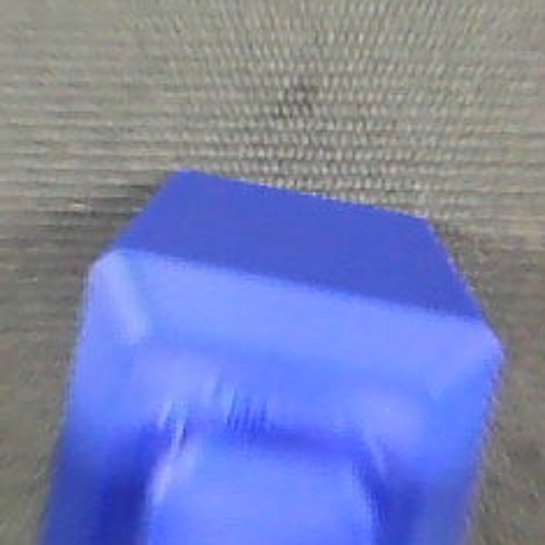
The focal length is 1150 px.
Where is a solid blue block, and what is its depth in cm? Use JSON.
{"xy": [286, 369], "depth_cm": 12.5}
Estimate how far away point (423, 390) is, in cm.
12.6
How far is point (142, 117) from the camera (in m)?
0.201
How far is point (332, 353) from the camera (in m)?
0.126
